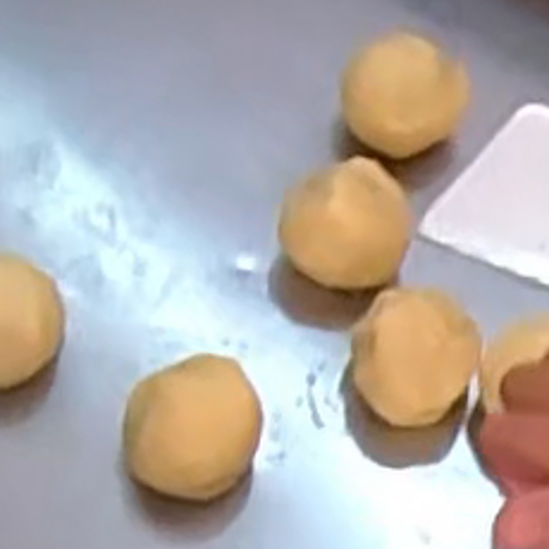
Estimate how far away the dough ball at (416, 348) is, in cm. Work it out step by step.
Opposite edges: (413, 285), (413, 429)
Real size ≈ 6.0 cm
Size in pixels = 429 - 285 = 144 px
Focal length ≈ 1540 px
Distance = focal length · real size / size in pixels = 1540 · 6.0 / 144 = 64.2 cm
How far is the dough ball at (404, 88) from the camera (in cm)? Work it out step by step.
Opposite edges: (339, 95), (470, 95)
Real size ≈ 6.1 cm
Size in pixels = 470 - 339 = 131 px
Distance = focal length · real size / size in pixels = 1540 · 6.1 / 131 = 71.7 cm
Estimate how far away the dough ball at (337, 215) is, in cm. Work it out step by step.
Opposite edges: (278, 224), (414, 224)
Real size ≈ 6.0 cm
Size in pixels = 414 - 278 = 136 px
Distance = focal length · real size / size in pixels = 1540 · 6.0 / 136 = 67.9 cm
